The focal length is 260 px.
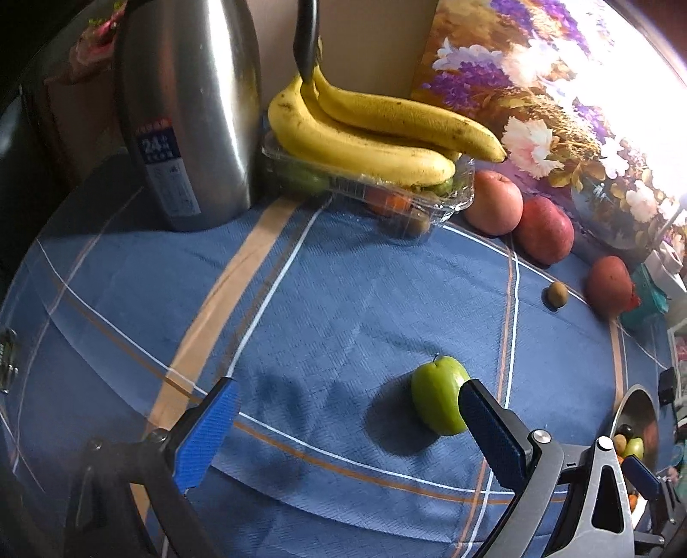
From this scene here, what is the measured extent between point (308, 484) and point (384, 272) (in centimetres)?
16.1

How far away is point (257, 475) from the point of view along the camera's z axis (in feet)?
0.417

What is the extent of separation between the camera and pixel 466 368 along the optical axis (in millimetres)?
176

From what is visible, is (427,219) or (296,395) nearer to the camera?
(296,395)

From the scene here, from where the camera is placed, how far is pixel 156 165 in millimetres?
136

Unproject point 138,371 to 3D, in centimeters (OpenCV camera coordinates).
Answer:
(-15.1, 5.0, 14.2)

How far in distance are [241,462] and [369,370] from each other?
0.334ft

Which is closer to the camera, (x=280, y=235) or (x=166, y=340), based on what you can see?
(x=166, y=340)

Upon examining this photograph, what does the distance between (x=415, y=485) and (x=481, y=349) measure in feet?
0.369

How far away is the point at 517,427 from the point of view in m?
0.068

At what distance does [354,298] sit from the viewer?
19.1cm

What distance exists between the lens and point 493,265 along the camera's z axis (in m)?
0.226

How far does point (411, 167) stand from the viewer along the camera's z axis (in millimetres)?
180

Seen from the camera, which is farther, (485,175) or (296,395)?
(485,175)

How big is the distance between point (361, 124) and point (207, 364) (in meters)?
0.227

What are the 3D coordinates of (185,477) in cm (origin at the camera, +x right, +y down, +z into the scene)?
(-4.8, 5.2, 5.4)

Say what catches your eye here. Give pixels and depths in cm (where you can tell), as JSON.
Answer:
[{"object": "loose green fruit", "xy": [438, 397], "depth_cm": 13.6}, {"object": "steel thermos", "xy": [189, 112], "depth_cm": 11.5}, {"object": "clear plastic tray", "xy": [434, 210]}]

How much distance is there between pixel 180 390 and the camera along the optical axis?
0.468 feet
